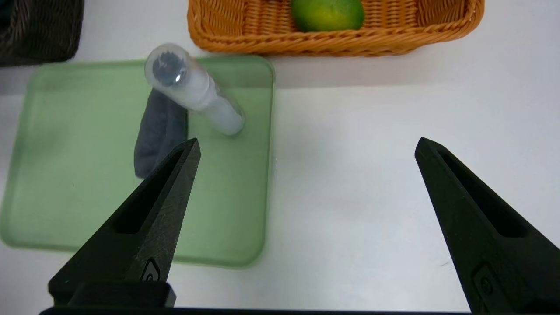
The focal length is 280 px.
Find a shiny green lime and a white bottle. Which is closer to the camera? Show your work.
Shiny green lime: pixel (321, 15), depth ≈ 30.5 cm
White bottle: pixel (176, 75), depth ≈ 22.5 cm
Comparison: 22.5 < 30.5
Closer: white bottle
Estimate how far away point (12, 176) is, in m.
0.408
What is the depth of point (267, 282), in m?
0.332
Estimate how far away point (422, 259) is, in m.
0.310
